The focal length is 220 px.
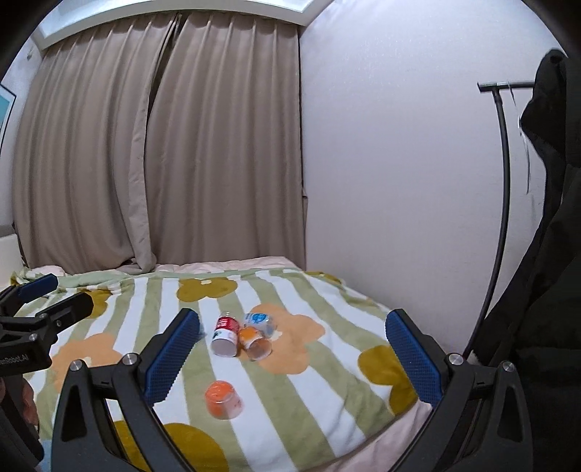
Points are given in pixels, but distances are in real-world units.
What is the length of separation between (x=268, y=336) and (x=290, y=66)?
5.150 feet

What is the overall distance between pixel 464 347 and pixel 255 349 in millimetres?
617

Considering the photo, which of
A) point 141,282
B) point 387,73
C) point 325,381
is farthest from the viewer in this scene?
point 141,282

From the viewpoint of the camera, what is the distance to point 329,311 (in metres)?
0.644

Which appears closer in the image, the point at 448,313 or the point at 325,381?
the point at 325,381

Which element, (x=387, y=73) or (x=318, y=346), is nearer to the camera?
(x=318, y=346)

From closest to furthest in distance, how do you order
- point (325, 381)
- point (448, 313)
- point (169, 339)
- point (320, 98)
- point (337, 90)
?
point (169, 339) → point (325, 381) → point (448, 313) → point (337, 90) → point (320, 98)

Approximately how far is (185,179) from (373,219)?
98.2cm

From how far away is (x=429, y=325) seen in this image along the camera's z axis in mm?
605

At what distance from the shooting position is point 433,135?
1.730 ft

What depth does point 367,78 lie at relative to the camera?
28.00 inches

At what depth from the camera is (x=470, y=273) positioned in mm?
476

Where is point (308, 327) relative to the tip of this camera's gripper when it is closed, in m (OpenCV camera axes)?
(0.050, 0.179, 0.441)

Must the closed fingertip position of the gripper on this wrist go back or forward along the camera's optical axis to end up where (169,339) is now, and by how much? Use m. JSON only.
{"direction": "back", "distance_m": 0.050}

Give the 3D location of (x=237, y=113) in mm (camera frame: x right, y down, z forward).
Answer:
(-303, -791, 1123)

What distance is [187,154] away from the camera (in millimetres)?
1076

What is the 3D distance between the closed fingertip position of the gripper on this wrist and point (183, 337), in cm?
6.5

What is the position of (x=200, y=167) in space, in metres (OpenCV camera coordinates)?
(-0.496, -0.450, 1.128)

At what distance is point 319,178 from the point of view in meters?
1.155

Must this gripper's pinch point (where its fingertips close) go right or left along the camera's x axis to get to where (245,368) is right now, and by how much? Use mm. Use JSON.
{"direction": "left", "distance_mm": 96}

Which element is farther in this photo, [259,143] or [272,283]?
[259,143]

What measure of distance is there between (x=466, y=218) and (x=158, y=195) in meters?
1.372

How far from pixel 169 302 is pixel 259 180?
2.836ft

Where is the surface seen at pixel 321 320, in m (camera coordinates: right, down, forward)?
(0.092, 0.207, 0.599)

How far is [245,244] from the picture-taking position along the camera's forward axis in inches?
51.26

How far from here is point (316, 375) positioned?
0.401m

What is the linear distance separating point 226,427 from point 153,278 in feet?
2.410
